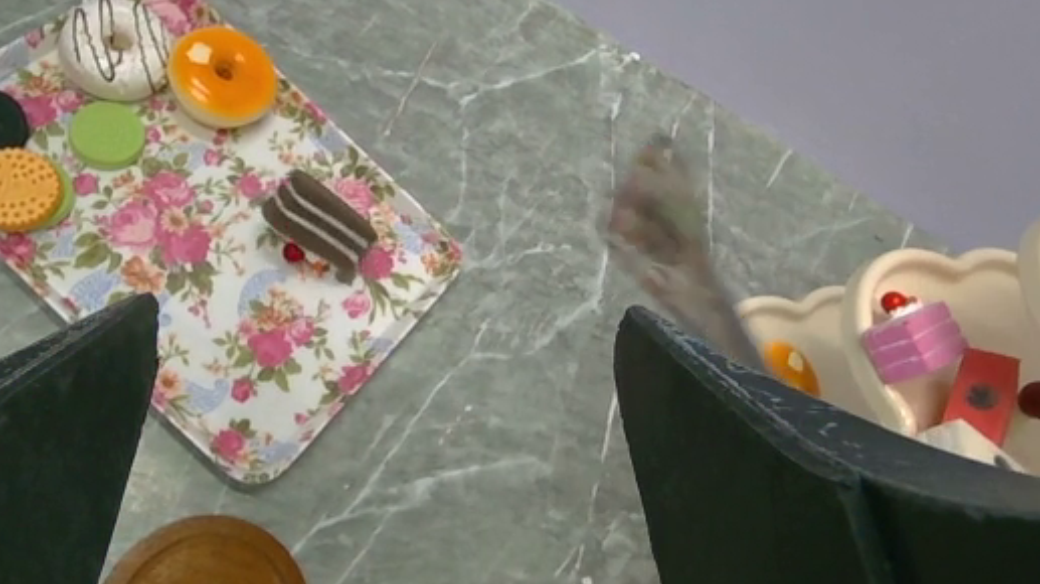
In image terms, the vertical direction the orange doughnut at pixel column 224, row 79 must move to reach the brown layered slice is down.
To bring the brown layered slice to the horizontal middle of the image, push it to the right.
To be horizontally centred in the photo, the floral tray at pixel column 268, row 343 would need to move right.
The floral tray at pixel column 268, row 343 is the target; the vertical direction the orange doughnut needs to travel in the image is down.
